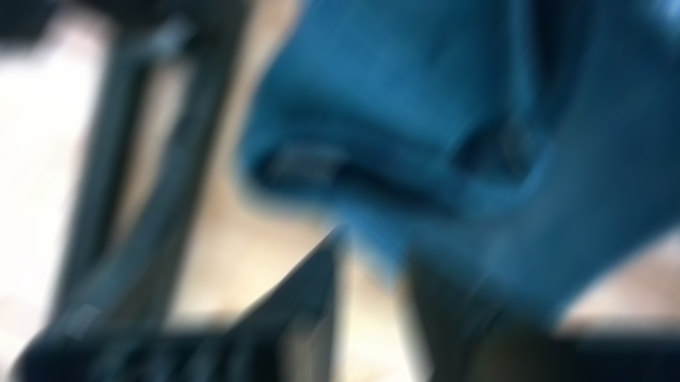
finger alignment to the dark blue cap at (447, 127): 4.5 centimetres to the right, 2.7 centimetres up
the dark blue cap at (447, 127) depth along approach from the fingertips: 8.8 centimetres
